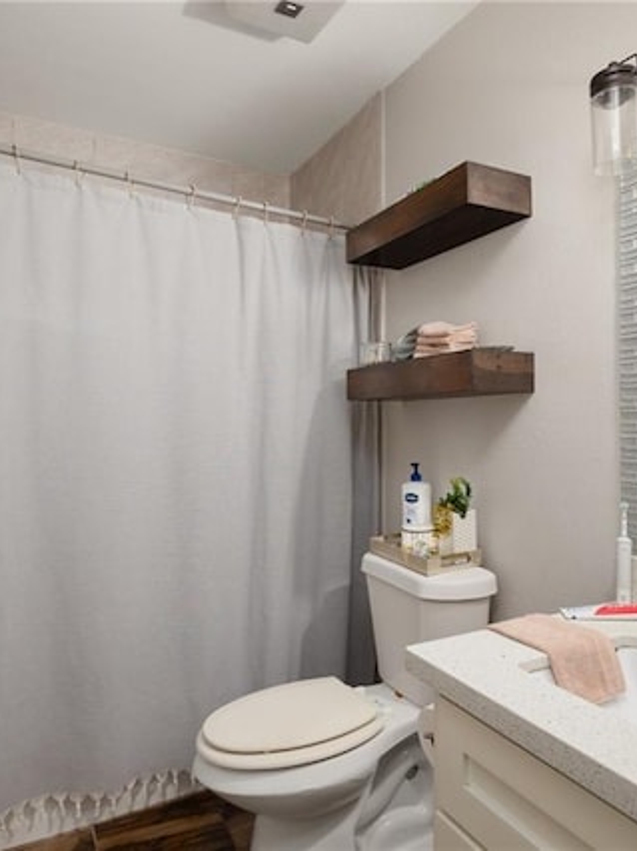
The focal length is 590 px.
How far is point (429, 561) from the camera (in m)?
1.56
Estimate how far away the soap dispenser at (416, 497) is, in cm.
167.6
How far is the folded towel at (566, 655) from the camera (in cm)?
95.6
